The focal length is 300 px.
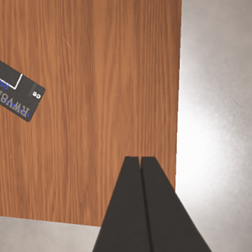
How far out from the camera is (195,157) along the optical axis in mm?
375

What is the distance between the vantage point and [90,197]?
408 mm

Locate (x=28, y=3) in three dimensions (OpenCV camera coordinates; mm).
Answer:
(-127, -159, 383)

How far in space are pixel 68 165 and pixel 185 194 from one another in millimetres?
159

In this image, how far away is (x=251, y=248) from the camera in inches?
14.92

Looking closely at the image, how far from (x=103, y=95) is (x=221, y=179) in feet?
0.590

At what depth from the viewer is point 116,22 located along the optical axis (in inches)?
14.45

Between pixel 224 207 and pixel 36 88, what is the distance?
28.6 cm

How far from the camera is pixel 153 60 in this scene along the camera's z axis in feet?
1.201

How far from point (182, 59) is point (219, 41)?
0.148 ft

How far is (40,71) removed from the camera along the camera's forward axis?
1.292 ft

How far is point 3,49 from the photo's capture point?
399 millimetres

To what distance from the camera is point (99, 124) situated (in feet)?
1.280

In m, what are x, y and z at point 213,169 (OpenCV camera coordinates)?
(0.108, 0.054, 0.373)

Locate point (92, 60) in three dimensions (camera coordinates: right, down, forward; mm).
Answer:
(-42, -83, 379)

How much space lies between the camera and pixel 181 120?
371mm
